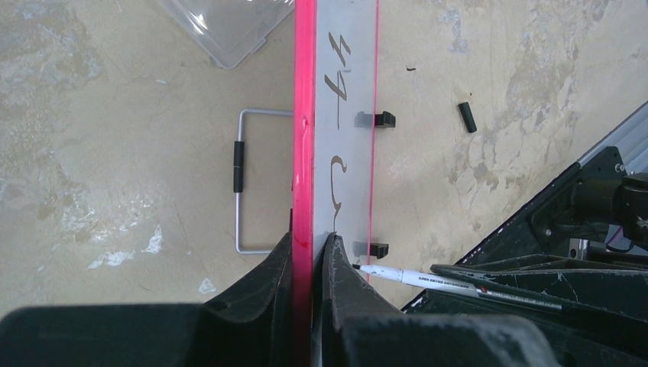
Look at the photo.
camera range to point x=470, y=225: 17.7 inches
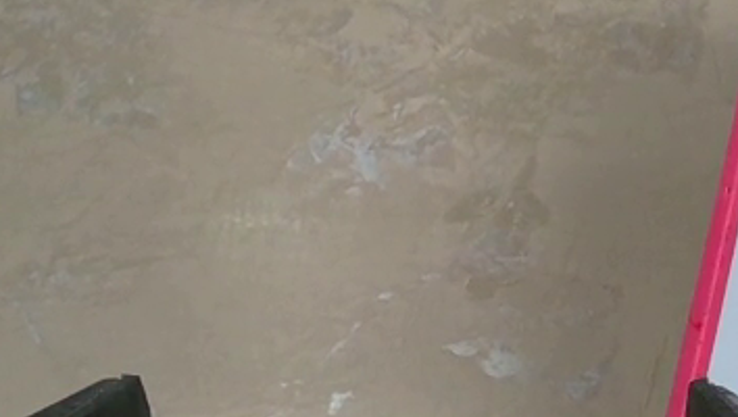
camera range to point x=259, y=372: 15.7 inches
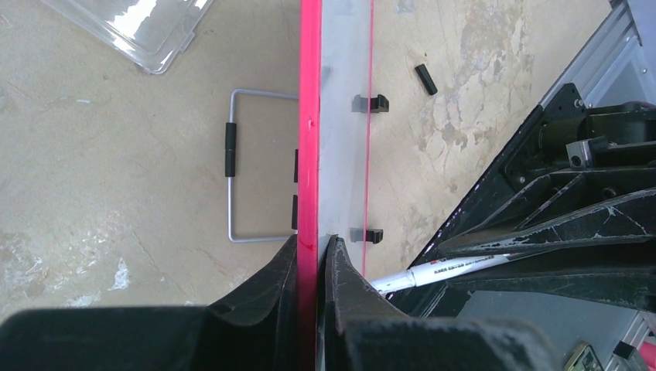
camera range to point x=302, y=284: 4.1 inches
